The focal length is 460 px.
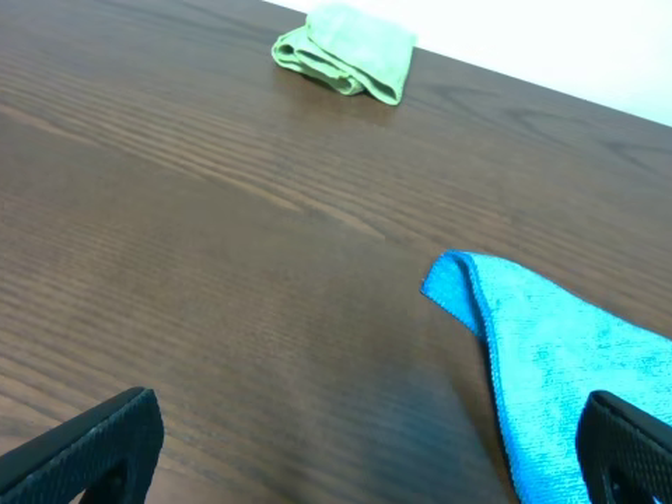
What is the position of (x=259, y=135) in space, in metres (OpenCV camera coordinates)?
(-0.063, -0.097, 0.383)

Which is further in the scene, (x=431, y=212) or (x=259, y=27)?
(x=259, y=27)

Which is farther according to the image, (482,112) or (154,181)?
(482,112)

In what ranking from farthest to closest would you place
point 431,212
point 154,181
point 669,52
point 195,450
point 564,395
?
point 669,52 > point 431,212 > point 154,181 > point 564,395 > point 195,450

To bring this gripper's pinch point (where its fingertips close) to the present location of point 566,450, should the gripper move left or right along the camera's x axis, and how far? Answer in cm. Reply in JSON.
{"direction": "right", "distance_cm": 10.8}

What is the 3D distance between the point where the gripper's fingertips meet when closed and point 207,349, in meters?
0.17

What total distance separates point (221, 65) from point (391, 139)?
7.32 inches

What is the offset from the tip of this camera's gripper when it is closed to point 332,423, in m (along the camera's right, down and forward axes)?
(-0.007, 0.051, 0.131)

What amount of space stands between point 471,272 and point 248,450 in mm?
154

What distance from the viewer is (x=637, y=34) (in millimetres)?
495

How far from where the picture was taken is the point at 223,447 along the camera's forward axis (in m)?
0.21

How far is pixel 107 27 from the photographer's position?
0.47m

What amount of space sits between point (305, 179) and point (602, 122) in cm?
38.0

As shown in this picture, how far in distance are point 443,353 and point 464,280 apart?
0.156 feet

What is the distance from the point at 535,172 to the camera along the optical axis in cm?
41.0

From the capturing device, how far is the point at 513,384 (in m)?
0.24

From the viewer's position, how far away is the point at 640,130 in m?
0.51

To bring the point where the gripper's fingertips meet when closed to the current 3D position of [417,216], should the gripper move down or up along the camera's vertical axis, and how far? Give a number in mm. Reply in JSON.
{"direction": "up", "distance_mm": 61}

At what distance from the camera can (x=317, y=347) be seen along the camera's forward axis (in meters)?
0.25

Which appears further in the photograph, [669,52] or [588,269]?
[669,52]

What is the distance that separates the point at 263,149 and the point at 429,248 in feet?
0.51

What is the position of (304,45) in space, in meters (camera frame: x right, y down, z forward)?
(-0.029, -0.195, 0.432)

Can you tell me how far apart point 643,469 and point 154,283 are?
0.25 m

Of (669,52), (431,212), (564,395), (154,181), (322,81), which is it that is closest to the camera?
(564,395)

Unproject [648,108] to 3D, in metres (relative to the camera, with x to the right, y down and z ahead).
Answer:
(0.392, -0.180, 0.540)

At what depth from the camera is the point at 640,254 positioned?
0.35 metres

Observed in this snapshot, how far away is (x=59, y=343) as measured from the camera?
0.773ft
